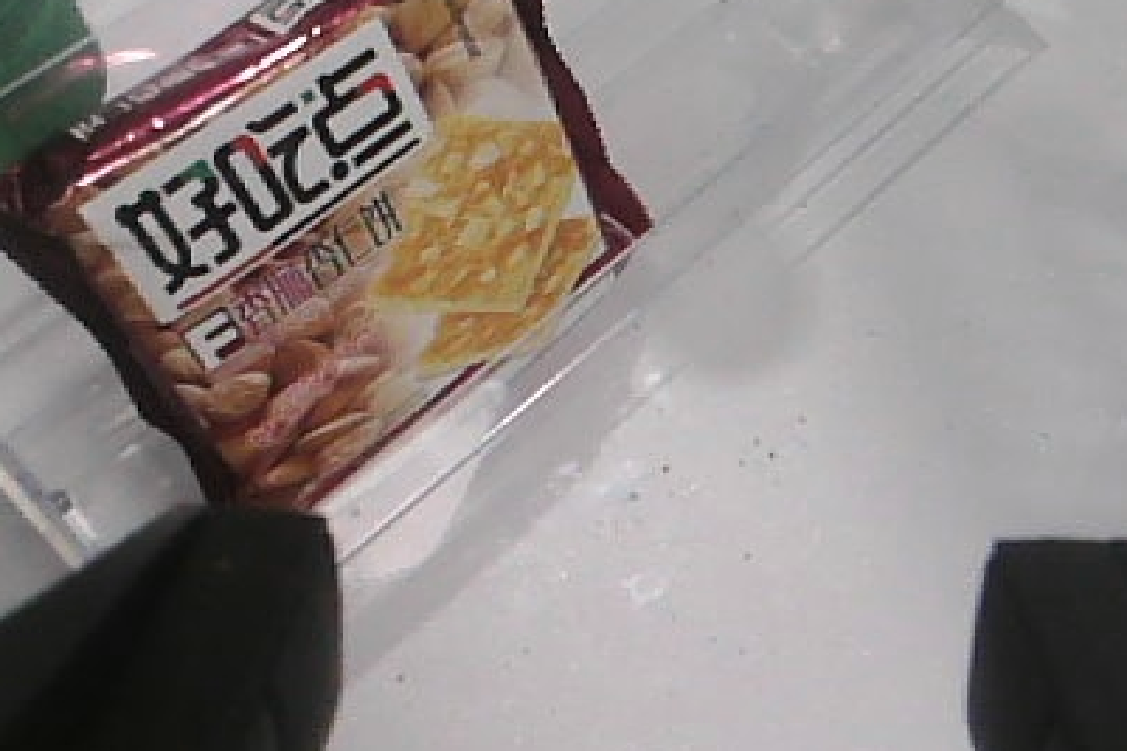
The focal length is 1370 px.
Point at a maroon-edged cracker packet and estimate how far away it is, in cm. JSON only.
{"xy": [355, 201], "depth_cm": 33.3}
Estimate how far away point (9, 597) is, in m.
0.376
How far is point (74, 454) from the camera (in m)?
0.401
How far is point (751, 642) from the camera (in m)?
0.359
